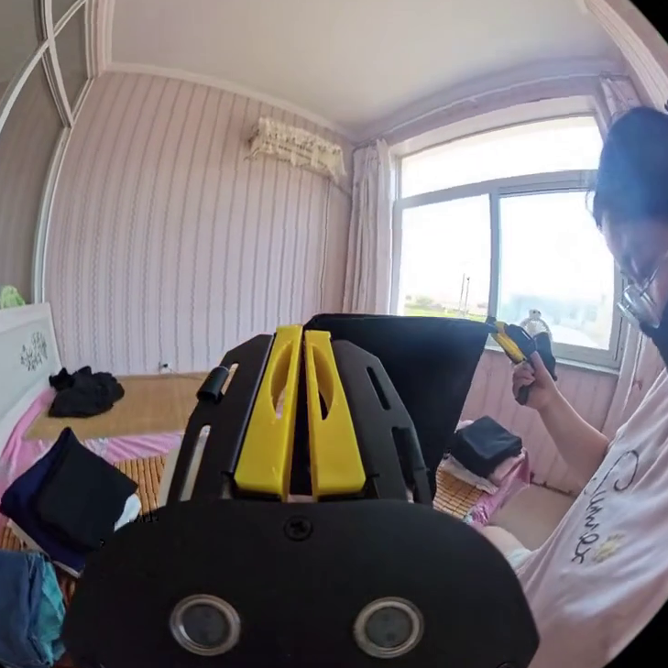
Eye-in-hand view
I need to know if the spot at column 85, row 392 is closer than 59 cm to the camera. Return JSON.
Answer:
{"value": false}
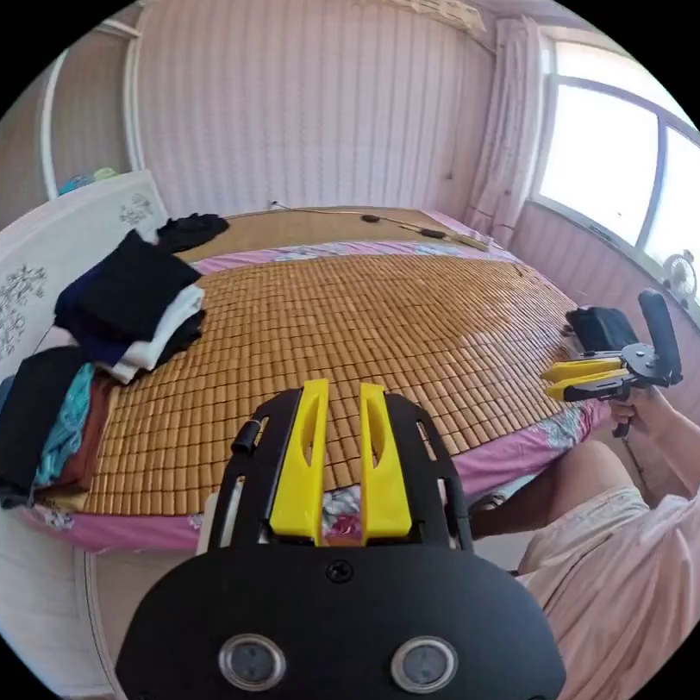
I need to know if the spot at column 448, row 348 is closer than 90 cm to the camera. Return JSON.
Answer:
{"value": true}
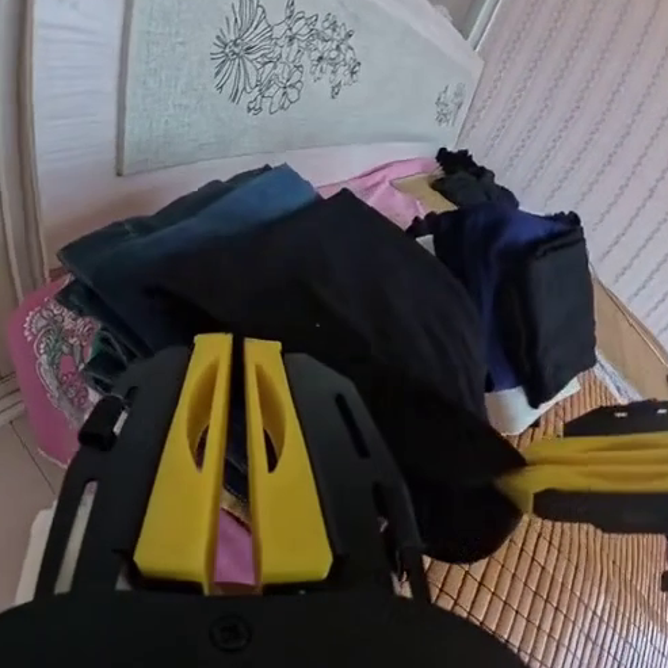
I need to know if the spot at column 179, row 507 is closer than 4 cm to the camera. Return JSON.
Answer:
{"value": false}
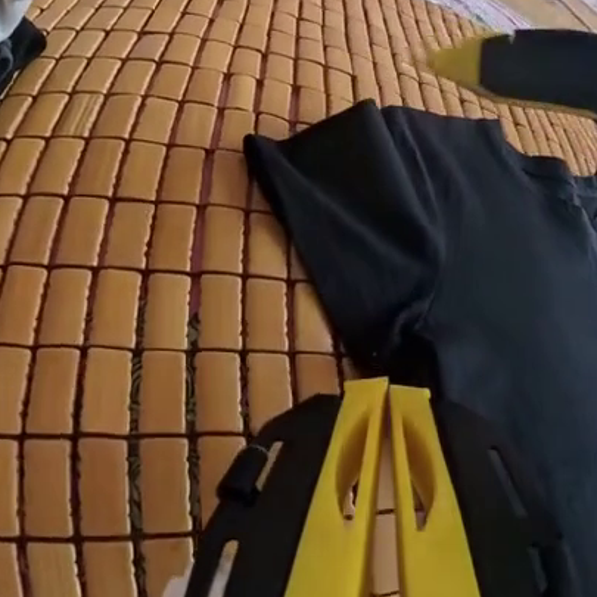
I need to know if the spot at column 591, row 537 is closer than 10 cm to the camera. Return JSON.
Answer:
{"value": false}
